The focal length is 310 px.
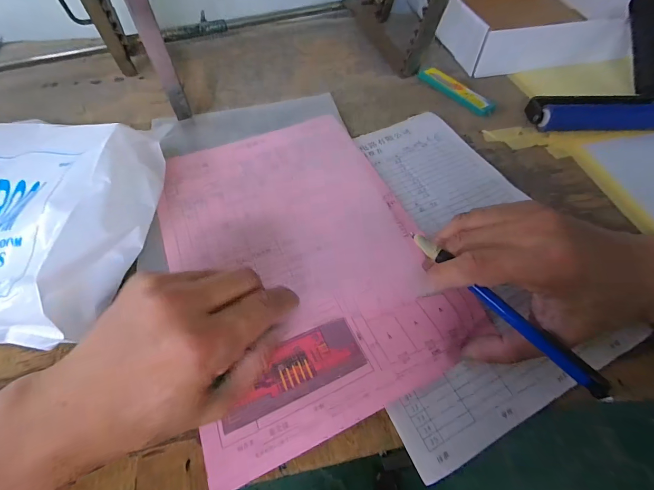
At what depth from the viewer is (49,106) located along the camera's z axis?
0.379 m

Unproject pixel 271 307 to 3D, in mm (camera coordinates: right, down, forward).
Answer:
(-32, 36, 179)

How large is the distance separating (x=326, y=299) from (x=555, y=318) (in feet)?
0.476

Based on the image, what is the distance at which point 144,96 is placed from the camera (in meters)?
0.395

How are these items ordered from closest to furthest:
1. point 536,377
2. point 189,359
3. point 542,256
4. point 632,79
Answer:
point 189,359, point 542,256, point 536,377, point 632,79

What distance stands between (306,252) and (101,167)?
0.163 meters

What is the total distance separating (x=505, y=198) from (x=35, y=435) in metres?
0.366

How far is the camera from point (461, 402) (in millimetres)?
201

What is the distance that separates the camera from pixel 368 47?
471mm

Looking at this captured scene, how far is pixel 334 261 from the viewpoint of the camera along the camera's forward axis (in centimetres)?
25.3

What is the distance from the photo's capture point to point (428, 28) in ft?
1.185

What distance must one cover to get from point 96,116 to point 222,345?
0.375m

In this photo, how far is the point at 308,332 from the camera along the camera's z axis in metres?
0.225

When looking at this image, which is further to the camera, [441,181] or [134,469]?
[441,181]

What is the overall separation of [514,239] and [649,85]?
1.297ft

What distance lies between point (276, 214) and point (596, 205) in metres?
0.300

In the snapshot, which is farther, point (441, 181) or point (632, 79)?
point (632, 79)

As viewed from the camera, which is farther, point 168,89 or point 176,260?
point 168,89

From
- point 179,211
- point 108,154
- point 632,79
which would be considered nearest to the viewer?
point 108,154

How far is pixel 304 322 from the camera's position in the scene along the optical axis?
228mm

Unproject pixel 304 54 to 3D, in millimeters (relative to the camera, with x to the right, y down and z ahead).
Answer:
(-33, -280, 455)

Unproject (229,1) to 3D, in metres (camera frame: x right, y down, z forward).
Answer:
(-0.163, -0.405, 0.516)

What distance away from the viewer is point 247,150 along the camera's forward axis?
0.338m
